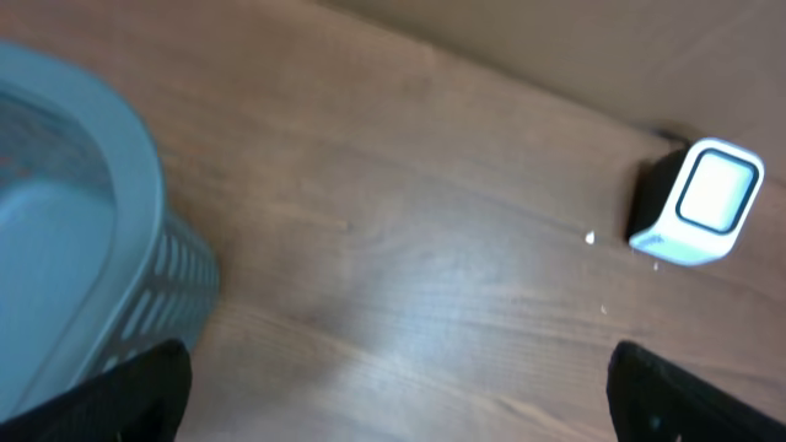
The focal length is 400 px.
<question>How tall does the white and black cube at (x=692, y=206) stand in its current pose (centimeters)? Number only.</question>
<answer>9.2</answer>
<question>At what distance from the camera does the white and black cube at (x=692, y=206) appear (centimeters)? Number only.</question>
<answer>42.8</answer>
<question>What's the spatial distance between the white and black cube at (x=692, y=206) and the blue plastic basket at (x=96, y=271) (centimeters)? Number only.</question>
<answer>61.5</answer>
